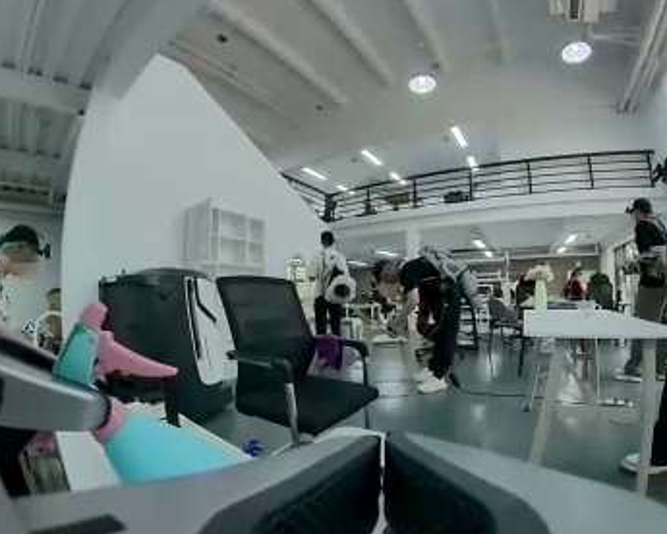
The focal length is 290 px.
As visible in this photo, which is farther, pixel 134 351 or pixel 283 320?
pixel 134 351

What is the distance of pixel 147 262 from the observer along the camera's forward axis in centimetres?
287.6

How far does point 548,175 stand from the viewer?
4643 millimetres

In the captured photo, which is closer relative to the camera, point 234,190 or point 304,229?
point 234,190

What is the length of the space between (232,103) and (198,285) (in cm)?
701.5

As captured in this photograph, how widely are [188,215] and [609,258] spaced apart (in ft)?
27.11

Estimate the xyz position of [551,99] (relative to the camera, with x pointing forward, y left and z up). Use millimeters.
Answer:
(4504, -4207, 3548)

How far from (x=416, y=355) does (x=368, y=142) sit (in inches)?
216.34

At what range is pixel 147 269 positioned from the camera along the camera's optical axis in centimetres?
185.8

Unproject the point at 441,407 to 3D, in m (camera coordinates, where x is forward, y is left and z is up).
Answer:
(1.926, -0.788, -1.054)

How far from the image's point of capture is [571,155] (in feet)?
14.22

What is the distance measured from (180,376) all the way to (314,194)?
7416mm

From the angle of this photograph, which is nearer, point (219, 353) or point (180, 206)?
point (219, 353)

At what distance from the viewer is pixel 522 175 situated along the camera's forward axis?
5013 millimetres

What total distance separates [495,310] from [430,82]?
4.24m

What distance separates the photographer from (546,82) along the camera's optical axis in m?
4.48

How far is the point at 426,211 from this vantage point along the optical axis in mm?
5968

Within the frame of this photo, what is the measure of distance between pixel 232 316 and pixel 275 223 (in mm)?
3257

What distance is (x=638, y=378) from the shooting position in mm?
1664

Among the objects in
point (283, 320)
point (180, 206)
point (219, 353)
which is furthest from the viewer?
point (180, 206)

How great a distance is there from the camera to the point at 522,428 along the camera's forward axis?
139.2 cm

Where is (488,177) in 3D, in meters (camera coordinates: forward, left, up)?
(5.589, -3.225, 2.002)

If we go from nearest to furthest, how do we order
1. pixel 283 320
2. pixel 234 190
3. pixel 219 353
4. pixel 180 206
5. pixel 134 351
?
pixel 283 320 < pixel 134 351 < pixel 219 353 < pixel 180 206 < pixel 234 190
